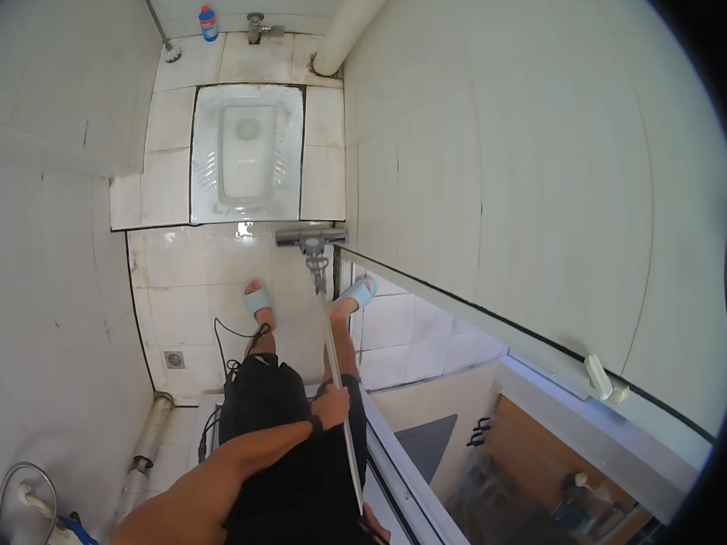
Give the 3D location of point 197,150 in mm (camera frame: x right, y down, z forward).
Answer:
(-576, -445, 799)

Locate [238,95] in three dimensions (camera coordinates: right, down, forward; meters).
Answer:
(-0.438, -0.673, 0.813)

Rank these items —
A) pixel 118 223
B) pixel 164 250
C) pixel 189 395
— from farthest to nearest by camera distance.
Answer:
pixel 189 395, pixel 164 250, pixel 118 223

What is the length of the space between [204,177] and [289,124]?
378mm

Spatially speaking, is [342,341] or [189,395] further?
[189,395]

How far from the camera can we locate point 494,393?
5.930ft

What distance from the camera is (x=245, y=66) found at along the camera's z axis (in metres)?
0.793

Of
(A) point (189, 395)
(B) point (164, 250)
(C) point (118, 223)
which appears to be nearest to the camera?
(C) point (118, 223)

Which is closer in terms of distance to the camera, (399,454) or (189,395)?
(399,454)

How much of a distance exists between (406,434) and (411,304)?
3.228ft

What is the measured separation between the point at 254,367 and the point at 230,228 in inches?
25.68

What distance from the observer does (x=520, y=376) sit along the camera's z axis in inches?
64.16

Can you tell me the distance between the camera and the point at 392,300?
142.3cm

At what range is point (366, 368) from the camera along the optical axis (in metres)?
1.416

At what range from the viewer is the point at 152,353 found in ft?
3.211

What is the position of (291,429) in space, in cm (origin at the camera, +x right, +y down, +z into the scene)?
(-11.8, 27.8, 42.2)

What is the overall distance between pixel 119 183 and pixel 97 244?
246mm

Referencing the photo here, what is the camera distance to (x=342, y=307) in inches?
43.26

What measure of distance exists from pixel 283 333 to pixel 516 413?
66.86 inches

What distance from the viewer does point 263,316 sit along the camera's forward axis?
1.125 meters

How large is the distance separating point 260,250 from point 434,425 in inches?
64.66

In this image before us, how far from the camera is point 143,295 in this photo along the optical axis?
927 mm

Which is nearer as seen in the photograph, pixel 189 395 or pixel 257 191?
pixel 257 191
